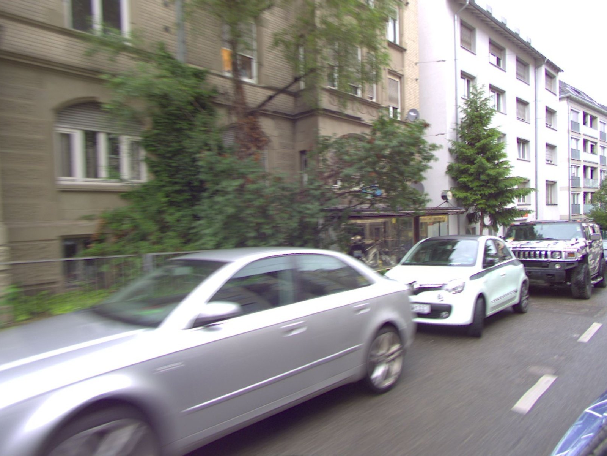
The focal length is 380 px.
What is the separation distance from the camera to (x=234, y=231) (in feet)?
26.3

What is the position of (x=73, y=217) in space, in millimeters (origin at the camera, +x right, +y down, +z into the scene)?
(-5207, -227, 8406)

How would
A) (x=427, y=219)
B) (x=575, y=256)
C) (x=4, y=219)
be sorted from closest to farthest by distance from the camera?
(x=4, y=219) → (x=575, y=256) → (x=427, y=219)

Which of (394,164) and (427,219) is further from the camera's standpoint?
(427,219)

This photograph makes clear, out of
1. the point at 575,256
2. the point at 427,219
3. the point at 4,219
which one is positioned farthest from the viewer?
the point at 427,219

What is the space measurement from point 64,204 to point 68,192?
0.28 metres

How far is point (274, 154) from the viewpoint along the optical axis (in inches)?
488

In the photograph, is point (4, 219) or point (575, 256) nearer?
point (4, 219)

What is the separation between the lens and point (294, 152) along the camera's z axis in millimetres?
13048

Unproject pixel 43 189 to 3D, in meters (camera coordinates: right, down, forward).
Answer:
(-5.55, -0.80, 7.87)

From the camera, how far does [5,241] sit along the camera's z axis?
256 inches

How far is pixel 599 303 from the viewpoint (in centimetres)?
826

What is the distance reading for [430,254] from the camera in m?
7.84

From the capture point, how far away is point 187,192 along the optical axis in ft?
32.4

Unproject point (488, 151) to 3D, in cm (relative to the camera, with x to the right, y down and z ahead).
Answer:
(971, -384, 1998)

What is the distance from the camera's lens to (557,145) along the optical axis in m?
32.3

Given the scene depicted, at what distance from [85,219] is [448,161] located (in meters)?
18.2

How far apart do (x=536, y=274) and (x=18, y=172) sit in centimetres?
1199

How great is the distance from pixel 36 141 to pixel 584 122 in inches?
1953

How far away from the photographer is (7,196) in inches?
294

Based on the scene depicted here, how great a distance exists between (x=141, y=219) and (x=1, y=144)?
2.97 m

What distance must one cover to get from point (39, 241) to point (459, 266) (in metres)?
8.23

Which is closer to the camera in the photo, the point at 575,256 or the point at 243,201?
the point at 243,201
